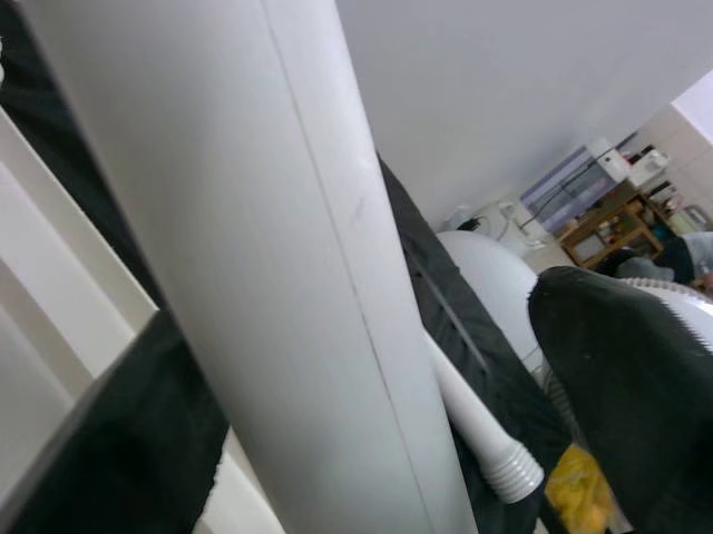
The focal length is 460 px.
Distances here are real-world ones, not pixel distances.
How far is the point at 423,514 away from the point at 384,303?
0.036m

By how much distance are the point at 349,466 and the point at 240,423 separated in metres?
0.017

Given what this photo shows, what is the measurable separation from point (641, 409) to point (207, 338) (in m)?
0.063

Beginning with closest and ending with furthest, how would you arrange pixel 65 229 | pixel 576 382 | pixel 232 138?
1. pixel 232 138
2. pixel 576 382
3. pixel 65 229

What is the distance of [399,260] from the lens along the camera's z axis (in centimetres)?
6.3

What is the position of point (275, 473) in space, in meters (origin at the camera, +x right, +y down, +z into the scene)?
(-0.012, 0.031, 0.067)

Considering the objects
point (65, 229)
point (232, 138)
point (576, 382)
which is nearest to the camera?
point (232, 138)

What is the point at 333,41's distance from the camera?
0.182ft

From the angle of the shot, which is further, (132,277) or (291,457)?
(132,277)

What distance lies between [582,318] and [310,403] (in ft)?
0.165

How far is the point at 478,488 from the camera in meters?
0.415

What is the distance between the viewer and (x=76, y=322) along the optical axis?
0.248 meters

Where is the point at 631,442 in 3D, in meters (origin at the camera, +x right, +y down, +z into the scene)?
(0.041, 0.027, 0.067)

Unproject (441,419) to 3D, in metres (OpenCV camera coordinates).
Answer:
(0.014, 0.025, 0.073)

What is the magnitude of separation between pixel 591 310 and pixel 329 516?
0.179 feet

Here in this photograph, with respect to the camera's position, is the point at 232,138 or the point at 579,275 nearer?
the point at 232,138

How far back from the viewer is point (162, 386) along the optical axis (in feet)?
0.199

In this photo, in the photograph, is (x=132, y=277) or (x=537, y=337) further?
(x=132, y=277)

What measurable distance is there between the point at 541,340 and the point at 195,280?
72 mm

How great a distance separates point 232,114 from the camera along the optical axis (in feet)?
0.177

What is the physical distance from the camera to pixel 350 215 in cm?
5.7

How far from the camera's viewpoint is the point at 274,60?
5.3cm

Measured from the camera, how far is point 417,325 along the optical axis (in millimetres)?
67
